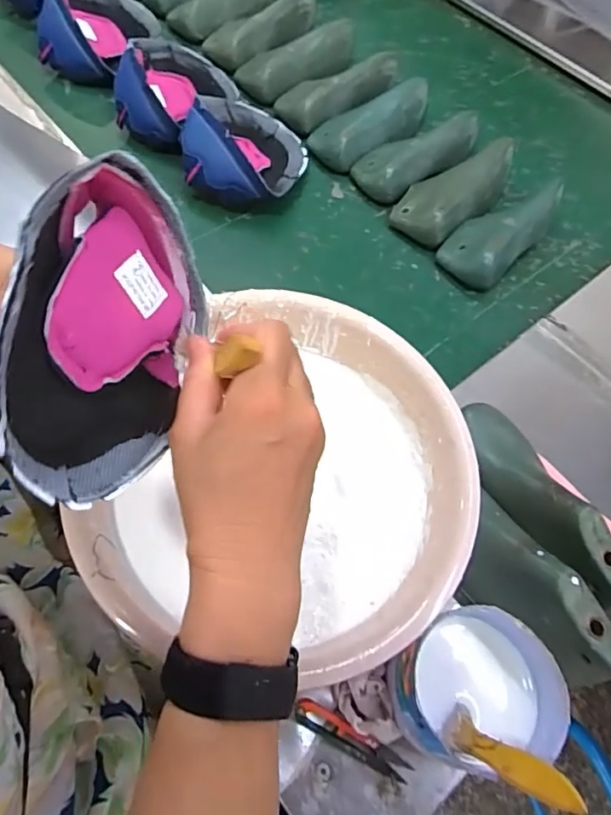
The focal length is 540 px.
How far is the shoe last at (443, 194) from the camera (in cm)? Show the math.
Edge pixels: (391, 227), (513, 139)
Actual size ≈ 20.7 cm
Apparent size = √((513 - 391)² + (227 - 139)²) = 150 px
Depth = focal length · actual size / apparent size = 540 · 20.7 / 150 = 74.5 cm
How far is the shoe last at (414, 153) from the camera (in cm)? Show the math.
Edge pixels: (360, 190), (478, 117)
Actual size ≈ 19.9 cm
Apparent size = √((478 - 360)² + (190 - 117)²) = 139 px
Depth = focal length · actual size / apparent size = 540 · 19.9 / 139 = 77.3 cm
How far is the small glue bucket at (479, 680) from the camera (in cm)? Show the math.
Edge pixels: (388, 692), (569, 692)
Actual size ≈ 13.6 cm
Apparent size = 569 - 388 = 181 px
Depth = focal length · actual size / apparent size = 540 · 13.6 / 181 = 40.6 cm
